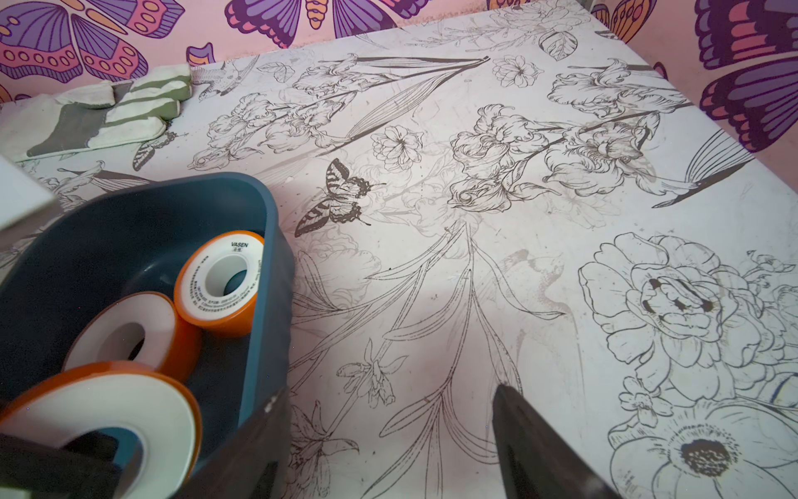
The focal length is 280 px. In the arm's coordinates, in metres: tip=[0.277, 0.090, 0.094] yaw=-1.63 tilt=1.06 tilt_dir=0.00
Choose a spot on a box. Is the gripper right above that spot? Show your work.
Box: at (129, 216)
Spot straight below the gripper: (409, 424)
Gap right in the image ~ -0.202 m
Gap up in the image ~ 0.120 m
Image right, in the arm's axes = (cos(yaw), sin(yaw)) = (cos(-1.63), sin(-1.63)) = (-0.059, -0.998)
Image up, in the arm's axes = (-sin(yaw), cos(yaw)) = (0.998, -0.059)
Move = gap right * image right + gap up * image up = -0.202 * (-0.059, -0.998) + 0.120 * (0.998, -0.059) = (0.132, 0.195) m
Target = tip + move = (0.277, 0.090) + (0.132, 0.195) = (0.409, 0.285) m
Length of the move = sqrt(0.132**2 + 0.195**2) = 0.235 m
Lined up (within 0.02 m)? 0.235 >= 0.02, so no
